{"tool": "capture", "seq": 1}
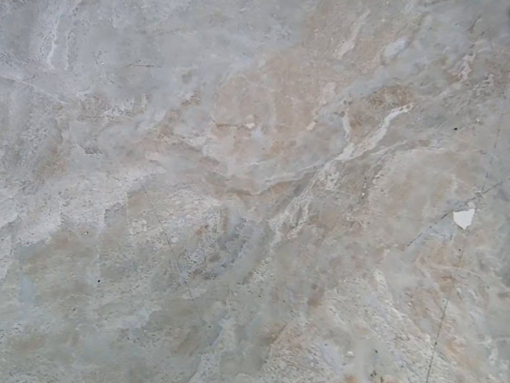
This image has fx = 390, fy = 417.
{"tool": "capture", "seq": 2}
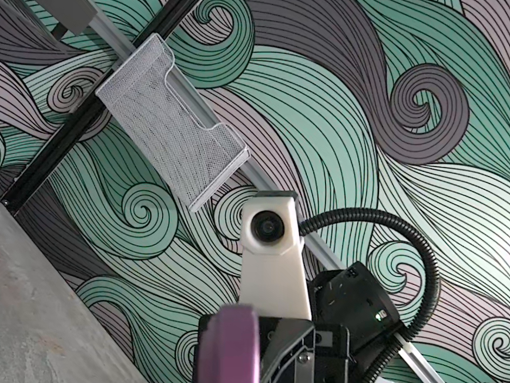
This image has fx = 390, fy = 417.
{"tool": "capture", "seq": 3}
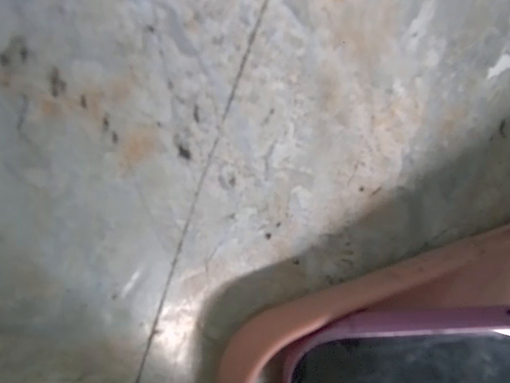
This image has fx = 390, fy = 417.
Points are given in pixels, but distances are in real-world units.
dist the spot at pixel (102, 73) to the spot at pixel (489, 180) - 4.5 inches
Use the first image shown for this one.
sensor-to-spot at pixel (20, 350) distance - 10.0 inches
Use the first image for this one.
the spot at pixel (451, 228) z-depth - 12.6 inches
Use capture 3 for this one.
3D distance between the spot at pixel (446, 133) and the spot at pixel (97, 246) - 3.6 inches
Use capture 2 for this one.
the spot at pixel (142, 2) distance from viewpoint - 30.1 inches
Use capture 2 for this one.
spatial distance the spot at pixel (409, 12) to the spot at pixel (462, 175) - 11.5 inches
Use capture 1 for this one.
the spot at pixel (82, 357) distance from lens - 10.0 inches
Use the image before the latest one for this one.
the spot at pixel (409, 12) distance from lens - 30.8 inches
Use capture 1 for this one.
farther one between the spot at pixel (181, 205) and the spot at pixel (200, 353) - the spot at pixel (181, 205)
